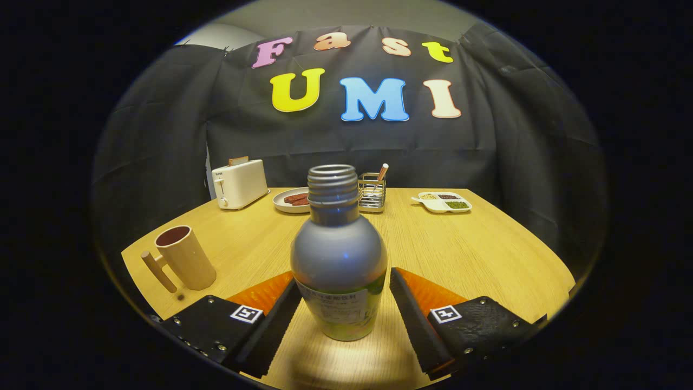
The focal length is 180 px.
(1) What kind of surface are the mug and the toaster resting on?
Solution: A wooden table
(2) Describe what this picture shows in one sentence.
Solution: A gripper's two jaws sit on either side of an open bottle on a table, with a mug, a toaster and some dishes around it and colourful letters on a dark backdrop behind.
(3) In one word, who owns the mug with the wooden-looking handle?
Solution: Unknown
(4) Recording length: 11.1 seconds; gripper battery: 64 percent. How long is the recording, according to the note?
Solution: The recording is 11.1 seconds long.
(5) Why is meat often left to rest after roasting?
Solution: Resting lets the juices settle back through the meat, so less runs out when it is cut.
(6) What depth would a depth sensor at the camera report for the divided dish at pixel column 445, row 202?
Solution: Approx. 46.0 cm
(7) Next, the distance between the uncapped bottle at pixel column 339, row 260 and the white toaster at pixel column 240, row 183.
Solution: Approx. 57.6 cm
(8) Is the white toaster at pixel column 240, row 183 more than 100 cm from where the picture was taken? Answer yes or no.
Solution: No
